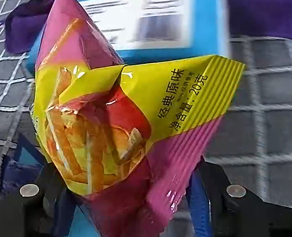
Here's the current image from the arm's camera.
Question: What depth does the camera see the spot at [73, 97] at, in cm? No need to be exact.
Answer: 8 cm

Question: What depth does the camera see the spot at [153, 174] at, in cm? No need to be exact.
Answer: 9 cm

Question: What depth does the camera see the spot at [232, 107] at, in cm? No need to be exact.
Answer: 19 cm

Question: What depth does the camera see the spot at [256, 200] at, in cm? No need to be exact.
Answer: 8 cm

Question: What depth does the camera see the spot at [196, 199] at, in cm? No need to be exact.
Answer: 9 cm

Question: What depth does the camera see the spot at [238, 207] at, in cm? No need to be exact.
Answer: 8 cm

